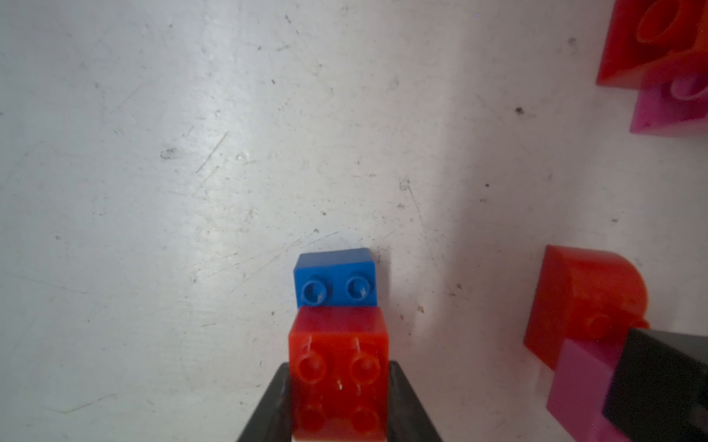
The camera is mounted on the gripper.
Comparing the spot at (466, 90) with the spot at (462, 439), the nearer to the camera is the spot at (466, 90).
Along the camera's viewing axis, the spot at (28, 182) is 109mm out.
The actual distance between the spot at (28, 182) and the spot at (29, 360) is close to 82mm.
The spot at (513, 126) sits 120mm from the camera.
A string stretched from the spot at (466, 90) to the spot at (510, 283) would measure 86mm.
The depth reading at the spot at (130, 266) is 117mm.
